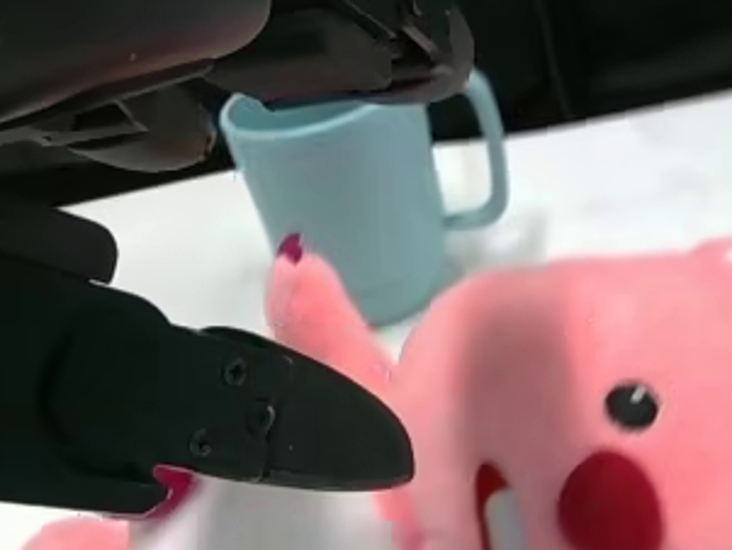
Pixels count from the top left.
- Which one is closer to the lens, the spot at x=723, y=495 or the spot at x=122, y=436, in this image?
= spot at x=122, y=436
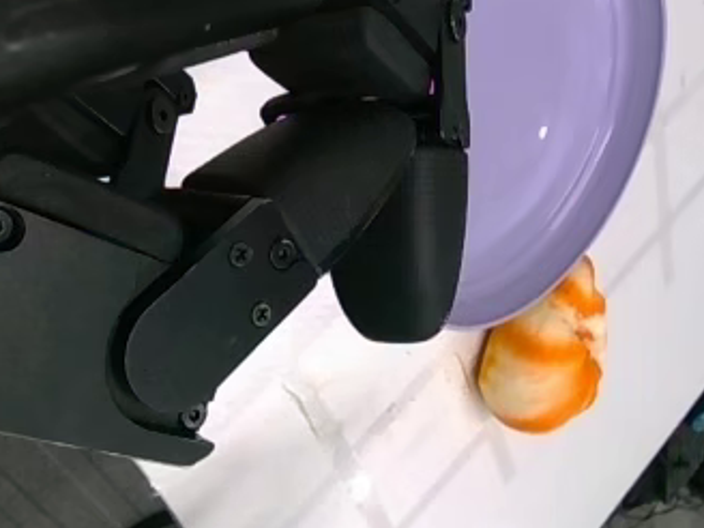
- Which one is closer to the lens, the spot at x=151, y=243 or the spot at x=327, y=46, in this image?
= spot at x=151, y=243
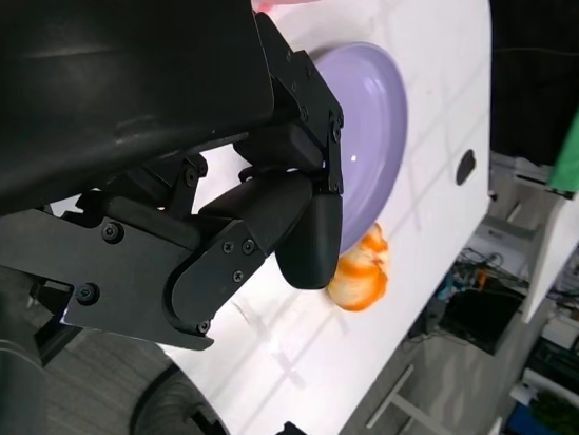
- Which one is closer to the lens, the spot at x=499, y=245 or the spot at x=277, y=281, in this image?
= spot at x=277, y=281
